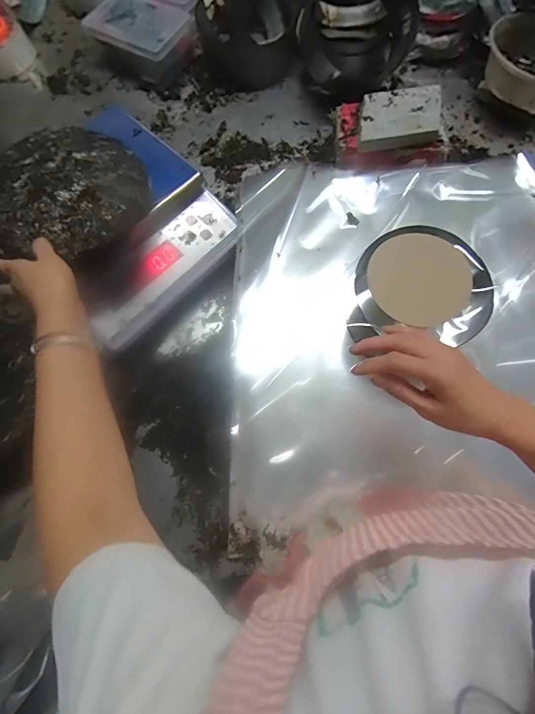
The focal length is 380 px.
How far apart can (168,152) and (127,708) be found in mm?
631

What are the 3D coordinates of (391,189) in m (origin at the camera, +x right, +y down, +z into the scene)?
(0.228, -0.306, 0.664)

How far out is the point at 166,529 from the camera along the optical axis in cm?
54.1

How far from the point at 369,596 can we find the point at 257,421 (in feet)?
1.057

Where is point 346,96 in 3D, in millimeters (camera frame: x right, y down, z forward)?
(160, -521, 724)

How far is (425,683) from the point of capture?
18.1cm

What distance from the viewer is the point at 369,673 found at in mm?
196

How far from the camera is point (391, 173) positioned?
0.661 m

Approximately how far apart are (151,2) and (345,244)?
0.633 metres

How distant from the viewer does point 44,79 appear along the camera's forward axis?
79.7cm

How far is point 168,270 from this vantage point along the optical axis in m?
0.591

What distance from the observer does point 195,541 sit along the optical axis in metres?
0.535

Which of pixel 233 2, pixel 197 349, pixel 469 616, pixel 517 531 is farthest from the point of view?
pixel 233 2

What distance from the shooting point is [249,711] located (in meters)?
0.185

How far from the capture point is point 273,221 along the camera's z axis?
0.630 meters

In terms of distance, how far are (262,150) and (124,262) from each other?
360 mm

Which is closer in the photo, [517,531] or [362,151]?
[517,531]

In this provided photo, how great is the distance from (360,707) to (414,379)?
9.18 inches

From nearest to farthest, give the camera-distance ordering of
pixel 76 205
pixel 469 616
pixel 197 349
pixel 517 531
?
pixel 469 616 < pixel 517 531 < pixel 76 205 < pixel 197 349

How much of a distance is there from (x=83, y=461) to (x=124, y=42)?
0.787 metres

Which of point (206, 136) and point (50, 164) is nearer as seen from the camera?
point (50, 164)

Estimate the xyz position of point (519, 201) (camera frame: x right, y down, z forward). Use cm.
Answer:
(44.3, -27.3, 62.0)

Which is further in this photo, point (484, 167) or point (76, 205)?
point (484, 167)
